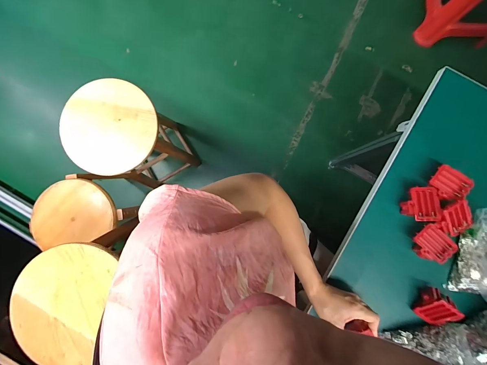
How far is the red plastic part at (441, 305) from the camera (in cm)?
48.1
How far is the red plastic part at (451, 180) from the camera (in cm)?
45.8
